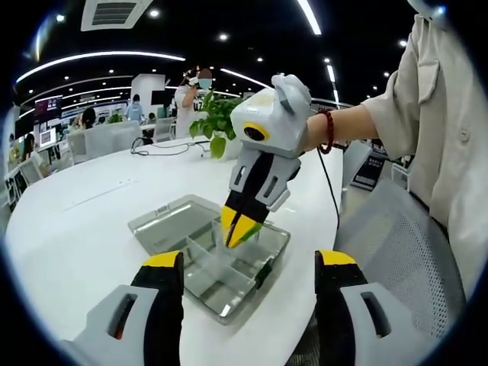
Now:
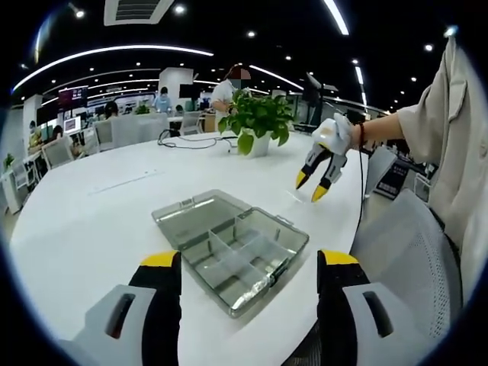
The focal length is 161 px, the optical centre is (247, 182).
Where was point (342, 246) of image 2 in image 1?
[325, 241]
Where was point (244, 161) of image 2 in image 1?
[217, 164]
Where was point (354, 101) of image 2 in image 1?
[326, 98]
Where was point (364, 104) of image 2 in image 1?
[336, 102]
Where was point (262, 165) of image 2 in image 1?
hidden
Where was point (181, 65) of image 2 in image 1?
[154, 71]
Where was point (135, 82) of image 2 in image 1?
[108, 91]
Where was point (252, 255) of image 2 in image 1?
[234, 258]
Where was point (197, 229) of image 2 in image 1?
[174, 237]
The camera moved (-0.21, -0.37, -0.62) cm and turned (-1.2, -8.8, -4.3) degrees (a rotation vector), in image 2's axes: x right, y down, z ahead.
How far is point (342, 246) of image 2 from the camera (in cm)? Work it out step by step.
In image 1: (325, 241)
Lens distortion: too large to triangulate
Depth ~ 26.3 cm
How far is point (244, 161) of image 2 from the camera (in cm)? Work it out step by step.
In image 1: (217, 164)
Lens distortion: small
Corrected for the turn = (217, 164) rotated by (1.2, 8.8, 4.3) degrees = (244, 160)
Disparity in y = 160 - 161 = -1 px, too small to triangulate
Depth ~ 67.1 cm
